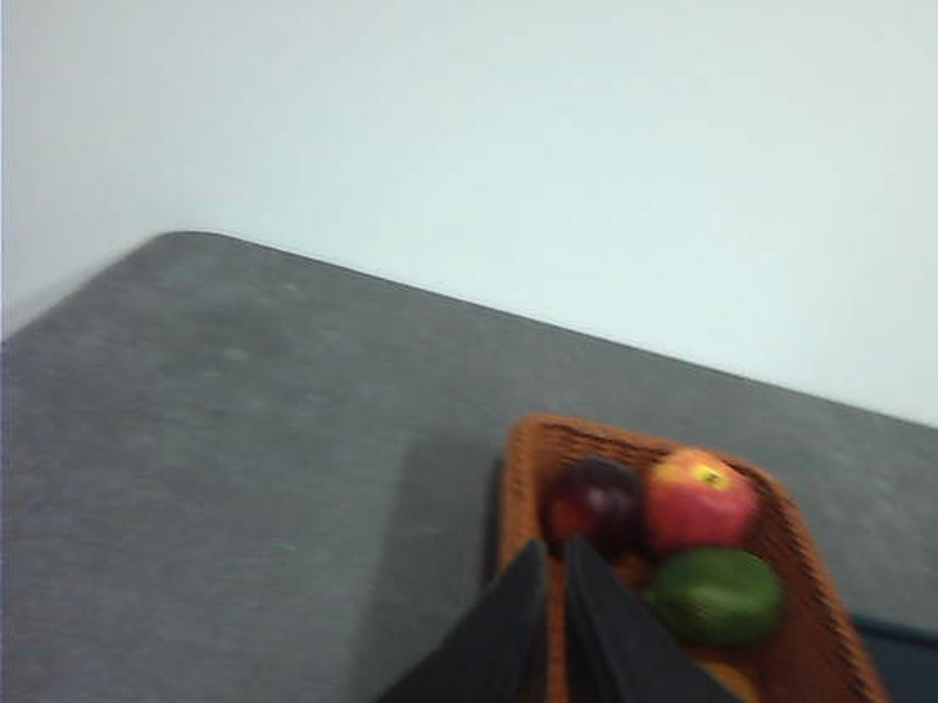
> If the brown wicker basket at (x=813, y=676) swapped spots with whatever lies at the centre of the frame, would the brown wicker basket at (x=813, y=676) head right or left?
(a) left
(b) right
(a)
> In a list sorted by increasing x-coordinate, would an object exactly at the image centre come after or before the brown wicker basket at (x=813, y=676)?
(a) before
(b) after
(a)
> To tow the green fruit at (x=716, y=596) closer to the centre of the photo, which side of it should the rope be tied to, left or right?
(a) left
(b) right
(a)
